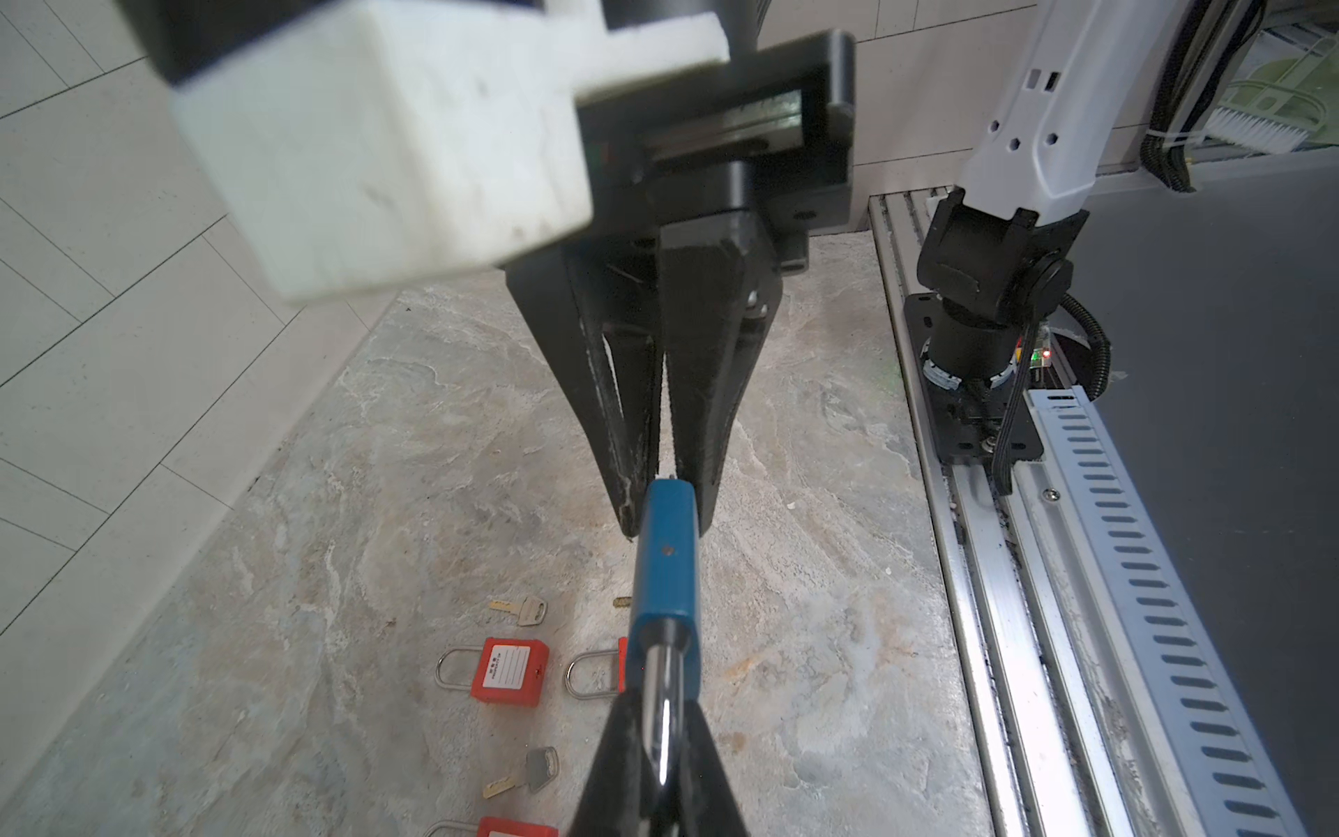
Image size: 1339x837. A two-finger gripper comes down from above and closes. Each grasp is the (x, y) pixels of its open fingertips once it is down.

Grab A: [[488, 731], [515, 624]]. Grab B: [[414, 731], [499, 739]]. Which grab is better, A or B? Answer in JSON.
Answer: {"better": "A", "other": "misses"}

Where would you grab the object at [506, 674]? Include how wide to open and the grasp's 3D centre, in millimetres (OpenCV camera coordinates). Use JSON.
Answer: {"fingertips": [[506, 723], [527, 631]], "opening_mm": 60, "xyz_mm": [-95, 161, 350]}

